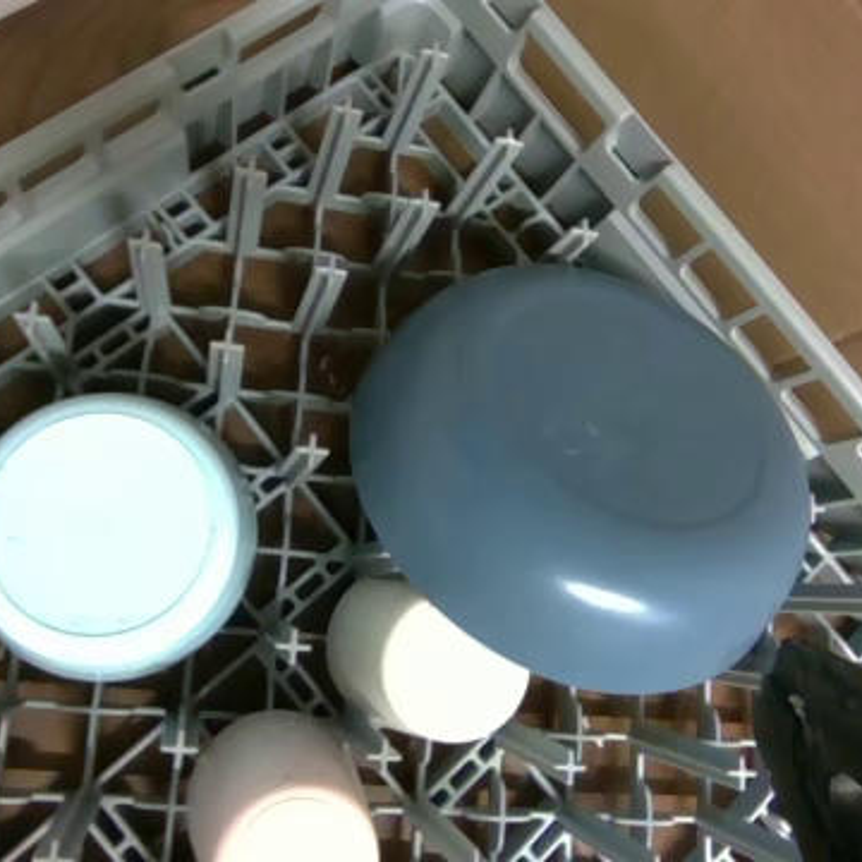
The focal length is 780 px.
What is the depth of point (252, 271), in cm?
39.7
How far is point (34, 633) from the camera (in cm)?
27.0
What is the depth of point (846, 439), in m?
0.375
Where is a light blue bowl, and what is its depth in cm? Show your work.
Pixel: (106, 532)
Edges: (26, 416), (186, 655)
Span in the image = sqrt((186 - 26)^2 + (655 - 416)^2) = 288 px
True span: about 10.5 cm
Distance = focal length * true span / span in the image = 780 * 10.5 / 288 = 28.4 cm
